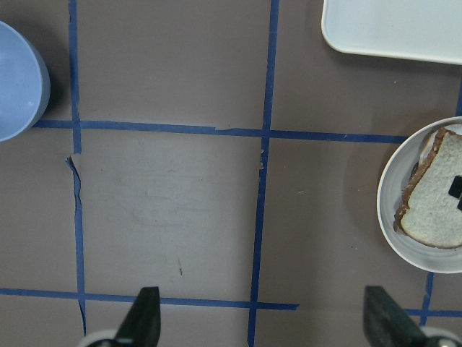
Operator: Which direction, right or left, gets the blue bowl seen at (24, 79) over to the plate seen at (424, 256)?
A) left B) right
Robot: B)
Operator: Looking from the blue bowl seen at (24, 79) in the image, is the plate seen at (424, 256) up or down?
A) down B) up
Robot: A)
